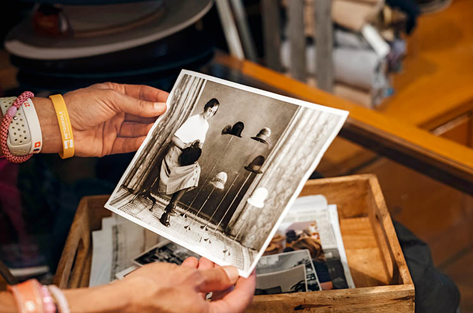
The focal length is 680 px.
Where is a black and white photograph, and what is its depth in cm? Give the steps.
Position in the image: (223, 167)
Edge pixels: (132, 220), (331, 108)
Span in the image = sqrt((331 - 132)**2 + (220 - 108)**2) = 228 px
Real span ~ 22.5 cm
Depth = focal length * real span / span in the image = 680 * 22.5 / 228 = 67.1 cm
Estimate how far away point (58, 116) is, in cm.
70.5
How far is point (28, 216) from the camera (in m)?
1.054
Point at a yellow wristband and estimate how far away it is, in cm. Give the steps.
Position in the image: (64, 126)
Edge pixels: (57, 94), (70, 157)
Span in the image = sqrt((70 - 57)**2 + (157 - 94)**2) = 64 px
Real span ~ 6.6 cm
Depth = focal length * real span / span in the image = 680 * 6.6 / 64 = 70.1 cm
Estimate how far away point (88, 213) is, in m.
0.838
